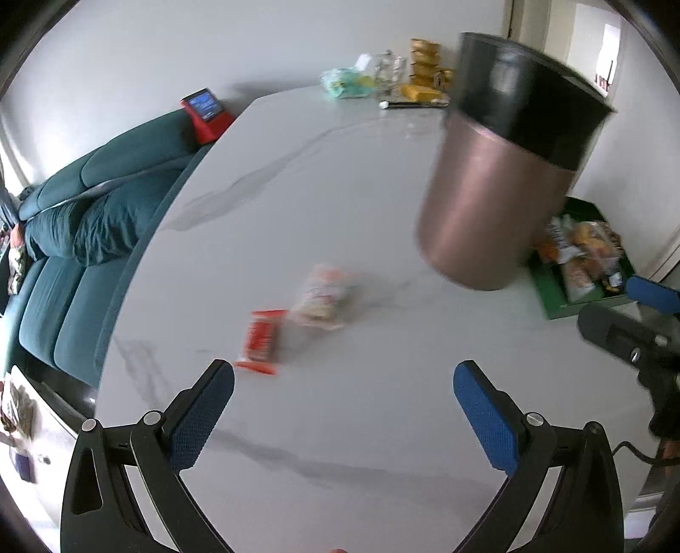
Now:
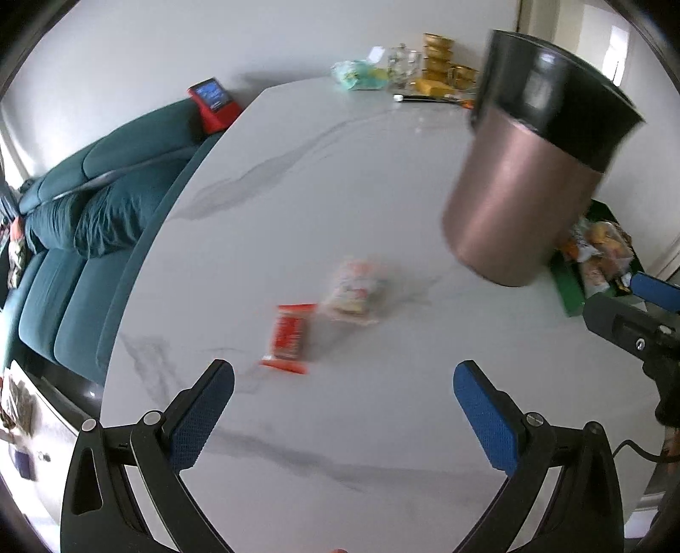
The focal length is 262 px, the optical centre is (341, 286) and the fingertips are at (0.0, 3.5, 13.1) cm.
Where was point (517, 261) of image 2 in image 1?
[491, 264]
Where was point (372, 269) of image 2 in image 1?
[342, 276]
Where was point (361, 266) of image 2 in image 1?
[331, 273]
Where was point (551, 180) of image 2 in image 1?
[520, 181]
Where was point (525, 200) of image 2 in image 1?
[493, 203]
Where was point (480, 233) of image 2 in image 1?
[452, 237]
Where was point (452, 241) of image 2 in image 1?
[425, 246]
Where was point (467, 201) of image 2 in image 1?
[439, 206]
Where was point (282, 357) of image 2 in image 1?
[255, 359]
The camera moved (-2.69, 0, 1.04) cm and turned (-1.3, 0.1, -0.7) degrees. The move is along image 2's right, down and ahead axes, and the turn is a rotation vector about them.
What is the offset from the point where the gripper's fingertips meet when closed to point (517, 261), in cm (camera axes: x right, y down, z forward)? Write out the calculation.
In image 1: (491, 264)
Lens distortion: too large to triangulate
Estimated depth ≈ 21.2 cm
Right of the camera ≈ 17.1 cm
Down from the camera ≈ -2.4 cm
Offset = (right, down, depth) − fingertips = (17.1, -2.4, 21.2) − (0.0, 3.5, 13.1) = (17.1, -5.9, 8.1) cm
Between the fingers? no
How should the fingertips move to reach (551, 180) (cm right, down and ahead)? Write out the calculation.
In image 1: (520, 181)
Lens distortion: too large to triangulate
Estimated depth ≈ 13.7 cm
Right of the camera ≈ 15.9 cm
Down from the camera ≈ -8.0 cm
Offset = (right, down, depth) − fingertips = (15.9, -8.0, 13.7) − (0.0, 3.5, 13.1) = (15.9, -11.5, 0.6) cm
Between the fingers? no
